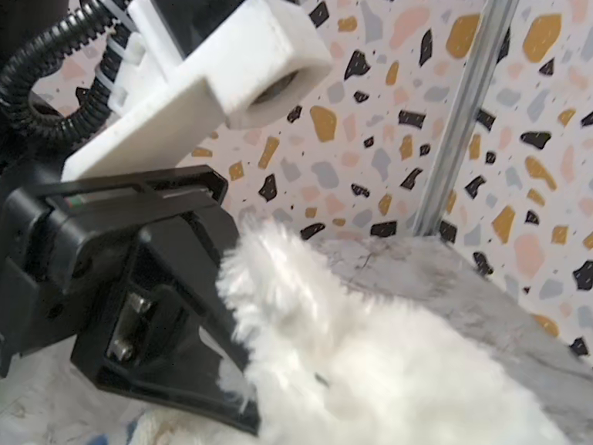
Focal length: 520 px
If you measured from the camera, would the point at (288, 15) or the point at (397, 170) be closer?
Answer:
point at (288, 15)
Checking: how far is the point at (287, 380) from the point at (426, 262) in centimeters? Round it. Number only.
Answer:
76
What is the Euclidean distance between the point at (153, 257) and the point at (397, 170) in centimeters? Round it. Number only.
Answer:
80
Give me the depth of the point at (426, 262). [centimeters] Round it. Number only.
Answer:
85
